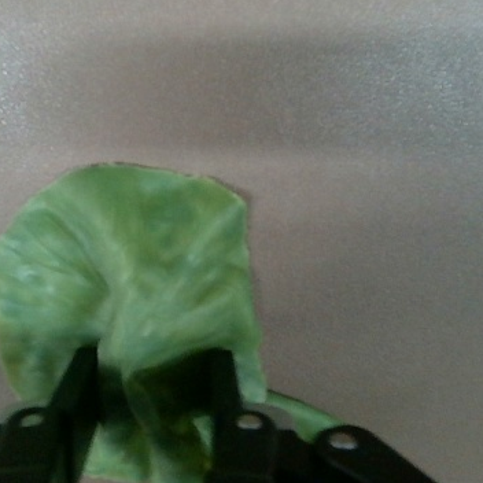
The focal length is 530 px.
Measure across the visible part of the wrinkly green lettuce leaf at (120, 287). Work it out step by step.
Actual size ≈ 9.0 cm
Edges: (107, 165), (143, 480)
Apparent size = √((143 - 107)² + (480 - 165)²) = 317 px
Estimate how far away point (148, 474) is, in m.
0.151
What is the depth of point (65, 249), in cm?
14.1
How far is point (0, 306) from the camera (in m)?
0.150
